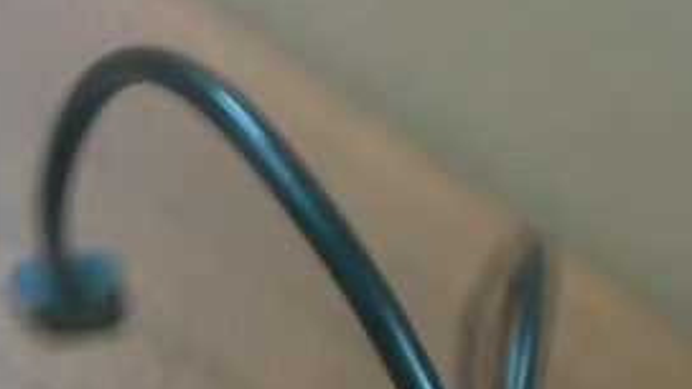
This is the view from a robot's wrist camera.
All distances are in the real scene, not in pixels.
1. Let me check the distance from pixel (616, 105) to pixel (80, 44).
Roughly 18.3 centimetres.
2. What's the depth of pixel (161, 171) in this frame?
The depth is 26.7 centimetres.
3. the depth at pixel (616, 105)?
It's about 28.7 centimetres away.
